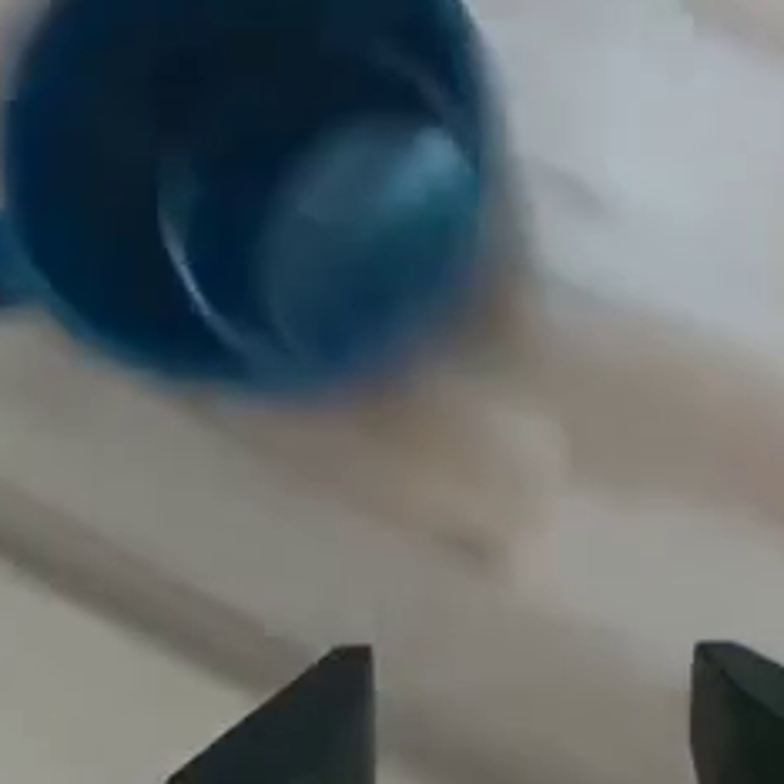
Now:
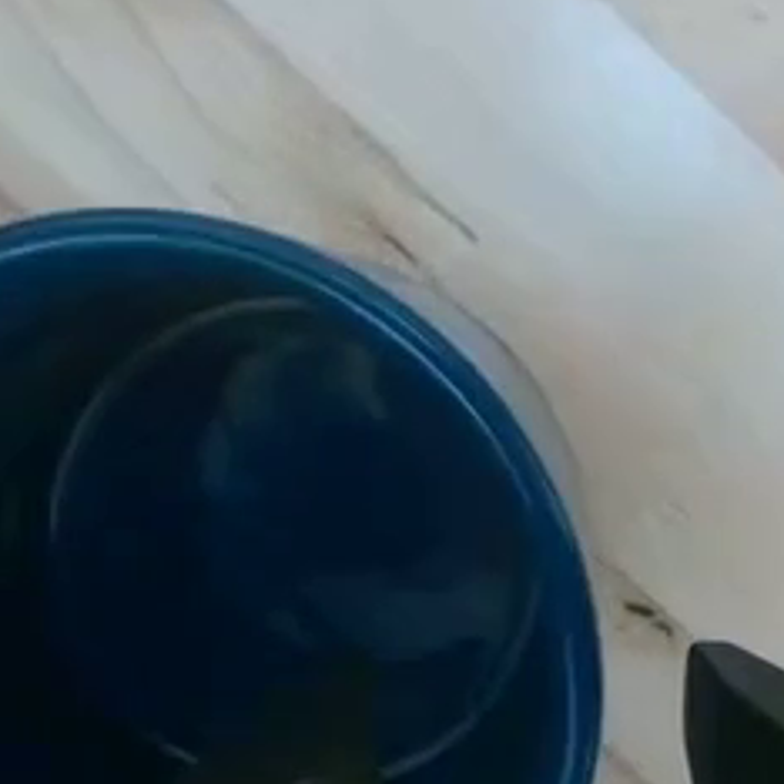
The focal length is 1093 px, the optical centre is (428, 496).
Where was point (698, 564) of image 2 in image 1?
[599, 146]
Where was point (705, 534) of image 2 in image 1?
[597, 124]
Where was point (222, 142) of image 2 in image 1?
out of view
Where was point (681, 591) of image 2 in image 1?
[594, 168]
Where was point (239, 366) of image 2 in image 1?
[261, 97]
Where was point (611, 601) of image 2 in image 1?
[550, 191]
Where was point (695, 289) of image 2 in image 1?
out of view
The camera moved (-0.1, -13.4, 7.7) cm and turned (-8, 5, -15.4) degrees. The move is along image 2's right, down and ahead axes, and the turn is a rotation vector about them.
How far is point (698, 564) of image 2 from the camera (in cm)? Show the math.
In image 1: (599, 146)
Lens distortion: small
Without the rotation = (599, 146) rotated by (8, -5, 15.4) degrees = (621, 26)
Shift in y = 26 - 564 = -538 px
Pixels from centre = 26 - 496 = -470 px
Depth = (focal length * move down - pixels from centre * move ahead) / shift = (1093 * (-13.4) - (-470) * 7.7) / (-538) = (-14646.2 - (-3619)) / (-538) = -11027.2 / (-538) = 20.5 cm
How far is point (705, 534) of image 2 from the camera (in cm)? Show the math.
In image 1: (597, 124)
Lens distortion: small
Without the rotation = (597, 124) rotated by (8, -5, 15.4) degrees = (625, 2)
Shift in y = 2 - 534 = -532 px
Pixels from centre = 2 - 496 = -494 px
Depth = (focal length * move down - pixels from centre * move ahead) / shift = (1093 * (-13.4) - (-494) * 7.7) / (-532) = (-14646.2 - (-3803.8)) / (-532) = -10842.4 / (-532) = 20.4 cm
